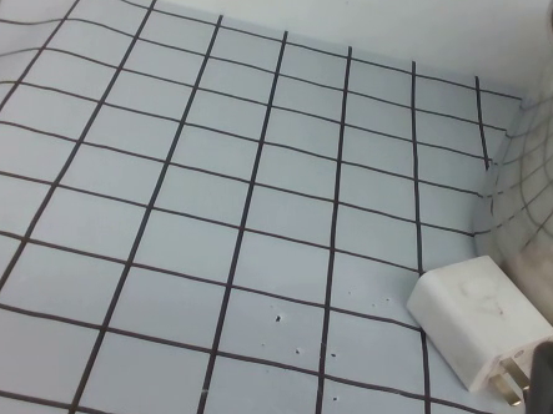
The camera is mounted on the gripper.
Find the distance between pixel (x=135, y=397) and the camera.
A: 8 inches
B: 13 inches
C: 3 inches
D: 5 inches
Answer: B
Quick one: depth of pixel (x=112, y=412)?
A: 12 inches
B: 9 inches
Answer: A
Tell me the distance from the camera to pixel (x=378, y=183).
A: 18 inches
B: 27 inches
Answer: A
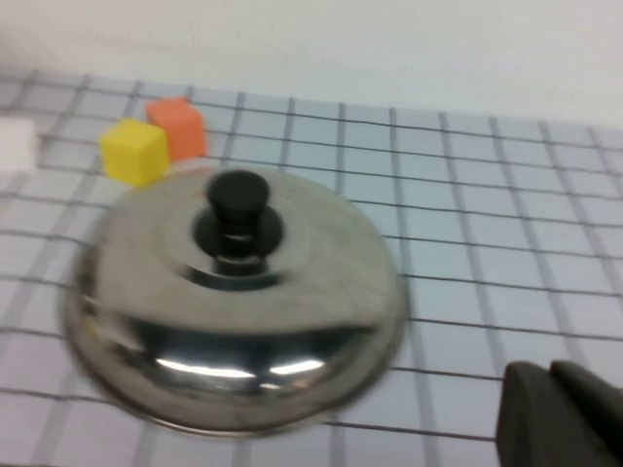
Find the distance between pixel (x=187, y=40) and the camera.
A: 6 inches
B: 11 inches
C: 42 inches
D: 22 inches
Answer: D
Quick one: depth of pixel (x=60, y=287)?
A: 10 inches
B: 15 inches
Answer: B
Tell me the distance from the camera to pixel (x=15, y=381).
A: 13 inches
B: 22 inches
C: 4 inches
D: 7 inches
Answer: A
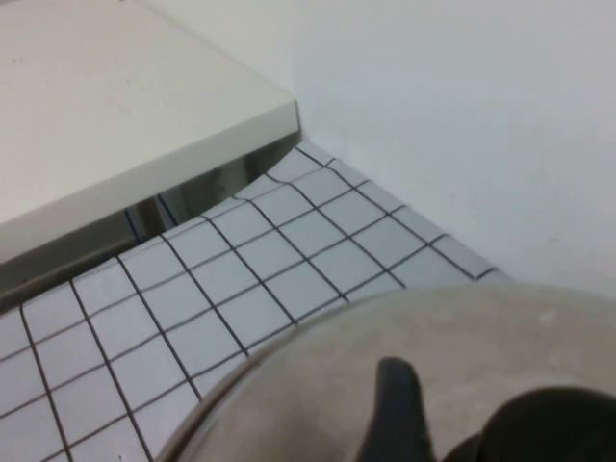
Find the distance between pixel (x=208, y=228) and the camera.
A: 14 inches
B: 20 inches
C: 10 inches
Answer: B
Quick one: depth of pixel (x=130, y=429)?
A: 27 inches
B: 14 inches
Answer: B
Tell me the distance from the camera to pixel (x=107, y=192).
A: 20 inches
B: 32 inches
C: 51 inches
Answer: A
